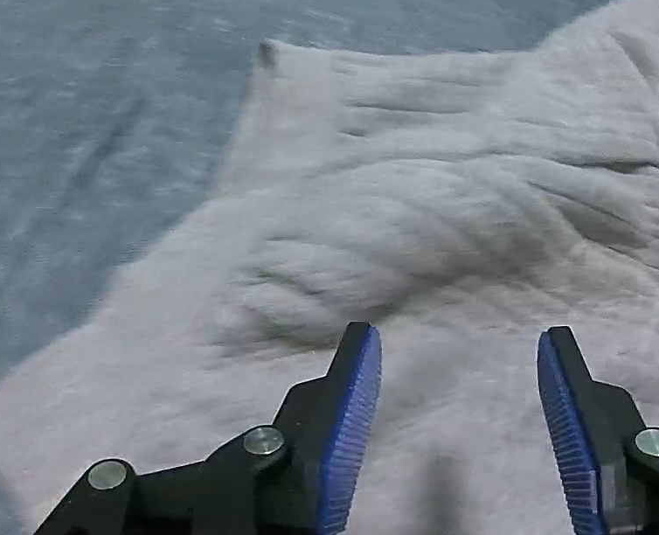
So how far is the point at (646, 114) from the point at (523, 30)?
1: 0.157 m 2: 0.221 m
2
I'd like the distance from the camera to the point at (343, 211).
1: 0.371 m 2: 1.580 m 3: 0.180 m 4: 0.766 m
3
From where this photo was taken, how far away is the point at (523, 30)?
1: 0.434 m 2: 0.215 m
1
